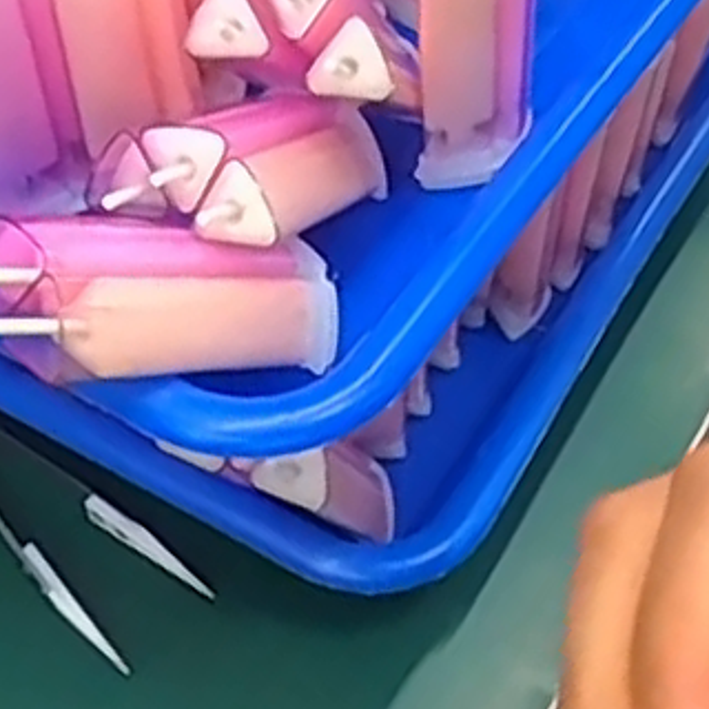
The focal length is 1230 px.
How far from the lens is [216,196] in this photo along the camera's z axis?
222mm

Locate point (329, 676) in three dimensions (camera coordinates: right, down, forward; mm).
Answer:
(-6, 76, 295)

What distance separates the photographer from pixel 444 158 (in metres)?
0.277

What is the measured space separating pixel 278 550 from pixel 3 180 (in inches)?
3.99

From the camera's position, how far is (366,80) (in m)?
0.235

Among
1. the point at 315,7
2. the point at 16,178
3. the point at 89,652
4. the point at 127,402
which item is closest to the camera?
the point at 127,402

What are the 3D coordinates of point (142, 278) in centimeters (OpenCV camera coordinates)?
(-3.6, -1.3, 21.1)

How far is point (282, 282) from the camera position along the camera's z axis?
23.5 cm

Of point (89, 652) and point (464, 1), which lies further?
point (89, 652)

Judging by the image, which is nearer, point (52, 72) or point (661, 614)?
point (661, 614)

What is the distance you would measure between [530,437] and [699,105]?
160 millimetres

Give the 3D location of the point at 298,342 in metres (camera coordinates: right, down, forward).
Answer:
(-0.011, -0.002, 0.236)

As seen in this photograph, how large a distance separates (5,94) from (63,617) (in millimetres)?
125

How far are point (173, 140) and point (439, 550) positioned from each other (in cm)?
11.7

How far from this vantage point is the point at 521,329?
350 millimetres

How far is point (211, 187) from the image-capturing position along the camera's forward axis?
0.727ft

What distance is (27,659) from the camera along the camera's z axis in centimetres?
29.4

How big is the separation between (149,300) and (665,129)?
25.1 cm

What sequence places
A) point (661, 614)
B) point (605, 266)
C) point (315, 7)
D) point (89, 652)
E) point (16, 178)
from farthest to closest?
point (605, 266) > point (89, 652) > point (16, 178) > point (315, 7) > point (661, 614)

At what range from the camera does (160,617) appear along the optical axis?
30.0cm

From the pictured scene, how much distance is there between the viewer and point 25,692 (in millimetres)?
290

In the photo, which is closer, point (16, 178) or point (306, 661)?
point (16, 178)

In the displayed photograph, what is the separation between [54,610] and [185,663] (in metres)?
0.034
